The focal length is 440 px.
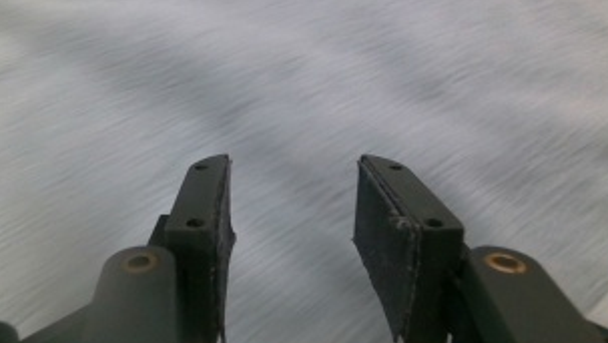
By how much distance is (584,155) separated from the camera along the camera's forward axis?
0.161m

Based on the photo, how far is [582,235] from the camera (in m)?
0.146

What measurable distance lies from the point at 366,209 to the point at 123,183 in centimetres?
12.1

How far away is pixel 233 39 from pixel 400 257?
0.164m

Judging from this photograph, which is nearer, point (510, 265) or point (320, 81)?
point (510, 265)

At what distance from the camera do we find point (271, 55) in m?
0.205

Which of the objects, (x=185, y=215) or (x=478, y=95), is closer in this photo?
(x=185, y=215)

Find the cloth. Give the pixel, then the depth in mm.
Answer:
[334,45], 204 mm

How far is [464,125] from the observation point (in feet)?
0.575

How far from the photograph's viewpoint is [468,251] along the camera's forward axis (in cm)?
7.5

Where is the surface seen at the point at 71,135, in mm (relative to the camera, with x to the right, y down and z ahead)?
(-110, -17, 195)

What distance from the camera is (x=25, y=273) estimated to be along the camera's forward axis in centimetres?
16.0

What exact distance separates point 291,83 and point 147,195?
0.260ft

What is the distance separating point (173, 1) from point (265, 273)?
0.166 meters

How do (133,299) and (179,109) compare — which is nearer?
(133,299)

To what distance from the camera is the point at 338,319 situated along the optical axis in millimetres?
141

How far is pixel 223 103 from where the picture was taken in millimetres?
193

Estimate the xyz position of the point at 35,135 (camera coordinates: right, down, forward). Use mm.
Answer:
(-130, -17, 197)
